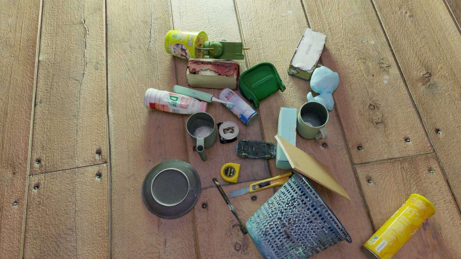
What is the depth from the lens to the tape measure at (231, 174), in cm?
98.0
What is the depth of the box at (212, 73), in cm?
107.2
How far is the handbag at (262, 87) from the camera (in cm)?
106.5
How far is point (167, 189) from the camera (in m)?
0.963
